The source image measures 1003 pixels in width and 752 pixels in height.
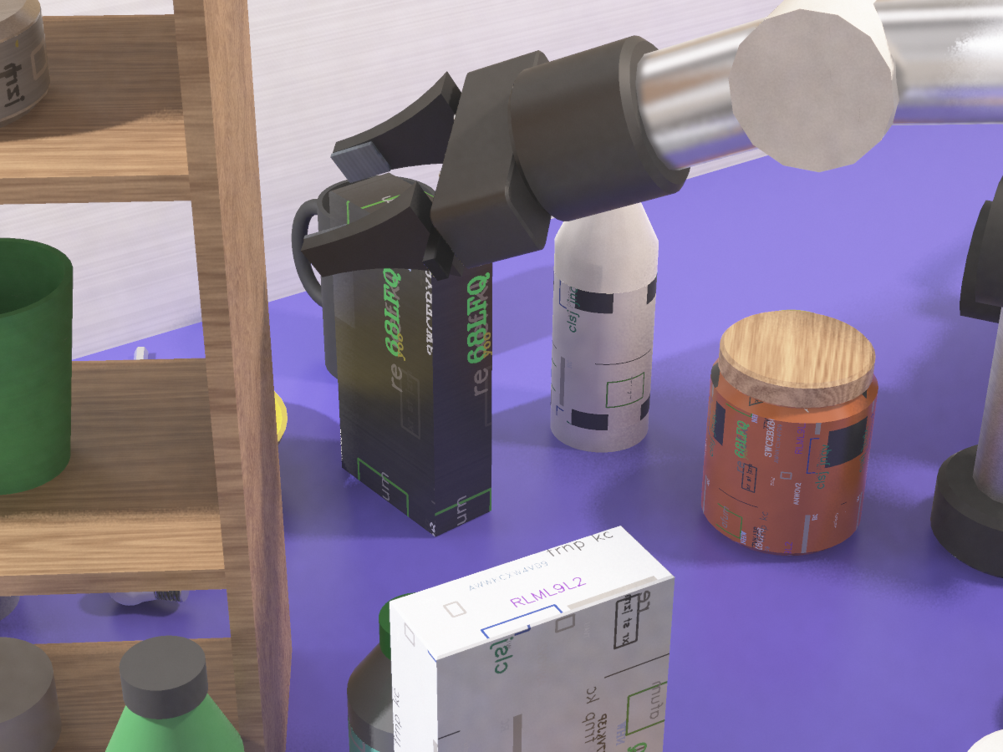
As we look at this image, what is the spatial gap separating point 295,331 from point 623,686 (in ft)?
1.801

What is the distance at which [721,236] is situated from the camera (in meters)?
1.248

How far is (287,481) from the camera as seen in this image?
3.212 feet

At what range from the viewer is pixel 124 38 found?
66.6cm

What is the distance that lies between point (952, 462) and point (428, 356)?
0.287 m

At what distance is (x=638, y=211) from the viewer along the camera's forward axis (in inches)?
37.46

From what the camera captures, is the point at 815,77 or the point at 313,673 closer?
the point at 815,77

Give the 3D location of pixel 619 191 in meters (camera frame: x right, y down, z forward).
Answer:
(0.045, -0.070, 0.675)

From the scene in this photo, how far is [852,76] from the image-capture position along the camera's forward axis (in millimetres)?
614

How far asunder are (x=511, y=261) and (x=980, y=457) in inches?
15.93

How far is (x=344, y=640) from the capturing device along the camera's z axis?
0.860 m

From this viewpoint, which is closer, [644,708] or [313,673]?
[644,708]

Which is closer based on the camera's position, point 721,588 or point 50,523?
point 50,523

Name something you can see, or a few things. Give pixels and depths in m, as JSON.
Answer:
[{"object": "jar", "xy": [789, 432], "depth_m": 0.877}, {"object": "box", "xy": [414, 377], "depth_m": 0.898}]

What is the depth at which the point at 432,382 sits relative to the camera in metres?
0.885

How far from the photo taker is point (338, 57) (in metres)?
1.112

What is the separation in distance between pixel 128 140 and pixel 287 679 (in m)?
0.320

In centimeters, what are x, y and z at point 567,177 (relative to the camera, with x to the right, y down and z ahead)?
(2.5, -7.6, 67.3)
